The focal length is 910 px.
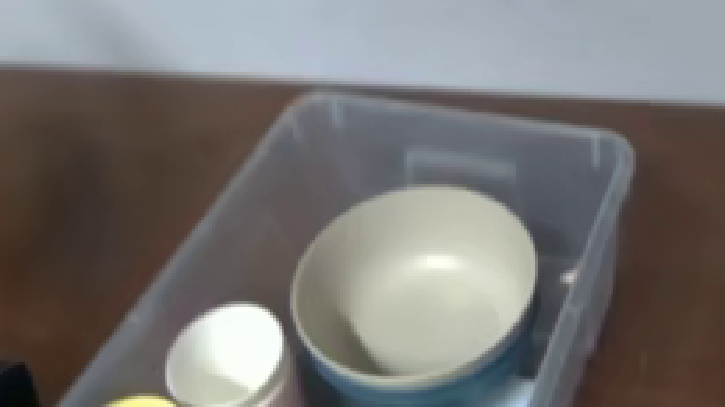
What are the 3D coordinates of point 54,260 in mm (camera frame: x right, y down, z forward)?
(-282, 50, 883)

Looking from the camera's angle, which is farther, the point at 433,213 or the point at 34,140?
the point at 34,140

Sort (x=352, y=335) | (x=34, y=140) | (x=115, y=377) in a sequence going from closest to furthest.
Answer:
(x=115, y=377) < (x=352, y=335) < (x=34, y=140)

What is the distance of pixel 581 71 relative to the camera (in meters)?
0.84

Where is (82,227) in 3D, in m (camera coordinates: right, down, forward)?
(-0.265, 0.020, 0.907)

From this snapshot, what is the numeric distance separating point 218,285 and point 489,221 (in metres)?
0.20

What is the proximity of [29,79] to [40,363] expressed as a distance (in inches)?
18.24

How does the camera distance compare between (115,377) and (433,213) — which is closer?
(115,377)

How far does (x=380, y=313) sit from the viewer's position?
2.272 feet

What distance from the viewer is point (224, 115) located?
0.99 meters

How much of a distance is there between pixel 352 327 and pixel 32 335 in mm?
308

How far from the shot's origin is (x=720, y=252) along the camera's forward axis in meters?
0.70

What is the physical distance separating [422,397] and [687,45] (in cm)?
41.6

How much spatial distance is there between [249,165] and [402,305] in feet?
0.51

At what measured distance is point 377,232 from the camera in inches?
26.96

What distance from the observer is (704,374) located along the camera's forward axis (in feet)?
2.06

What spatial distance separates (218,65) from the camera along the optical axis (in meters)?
1.01

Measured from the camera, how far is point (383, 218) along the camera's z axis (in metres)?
0.68

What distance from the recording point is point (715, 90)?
79.9cm

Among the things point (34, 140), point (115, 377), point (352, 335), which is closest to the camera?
point (115, 377)

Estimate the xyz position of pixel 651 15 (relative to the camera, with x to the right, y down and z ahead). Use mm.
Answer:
(256, -166, 766)

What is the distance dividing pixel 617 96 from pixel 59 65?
2.158ft
